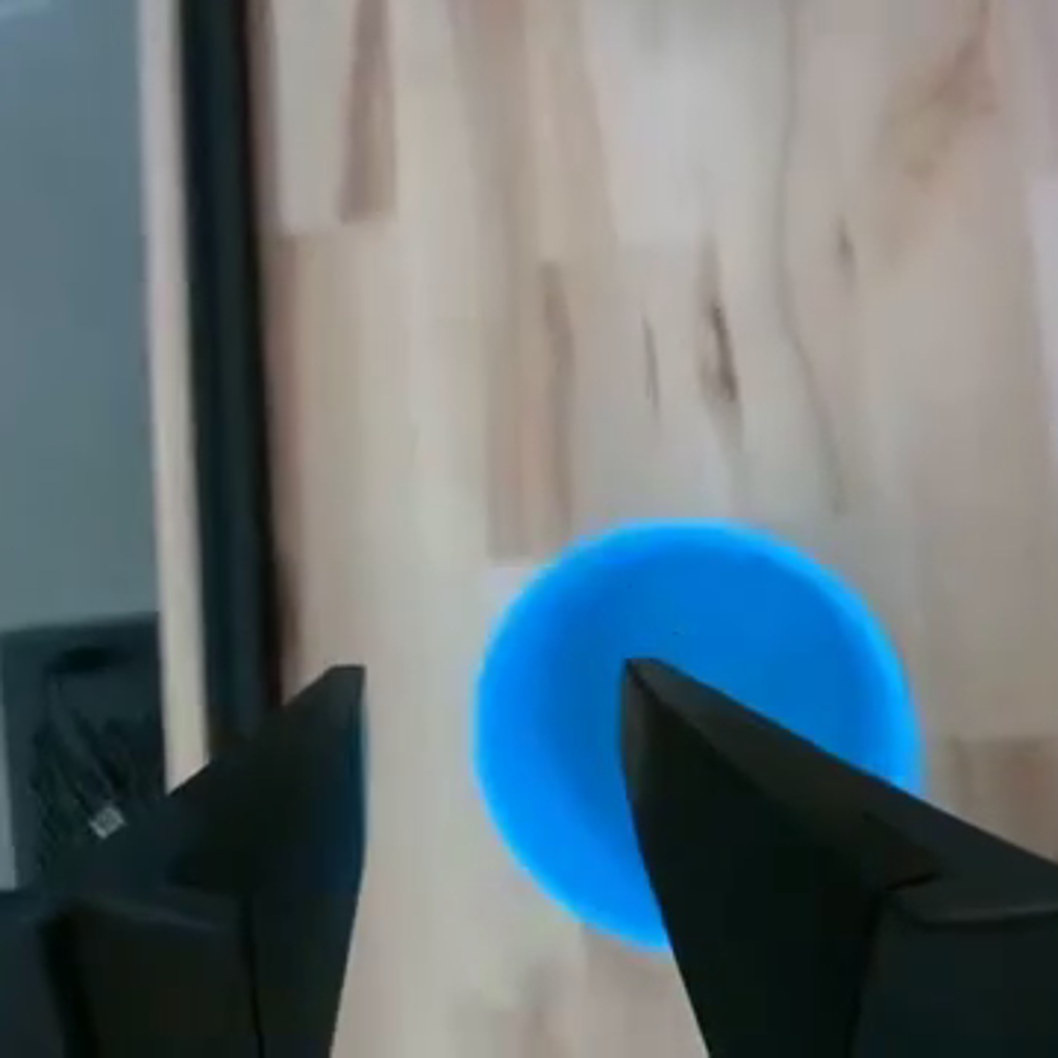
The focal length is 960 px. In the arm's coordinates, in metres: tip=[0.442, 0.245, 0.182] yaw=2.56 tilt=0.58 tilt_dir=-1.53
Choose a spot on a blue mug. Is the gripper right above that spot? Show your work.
Blue mug: pixel (700, 598)
Spot straight below the gripper: (664, 668)
Gap right in the picture ≈ 0.016 m
Gap up in the picture ≈ 0.016 m
Picture right, in the arm's axes = (cos(yaw), sin(yaw)) = (cos(2.56), sin(2.56)) = (-0.836, 0.549)
Picture up, in the arm's axes = (-sin(yaw), cos(yaw)) = (-0.549, -0.836)
Move = gap right * picture right + gap up * picture up = 0.016 * (-0.836, 0.549) + 0.016 * (-0.549, -0.836) = (-0.022, -0.005) m
Target = tip + move = (0.442, 0.245) + (-0.022, -0.005) = (0.420, 0.240) m
Length of the move = sqrt((-0.022)^2 + (-0.005)^2) = 0.023 m
Lined up (within 0.02 m)? 0.023 >= 0.02, so no
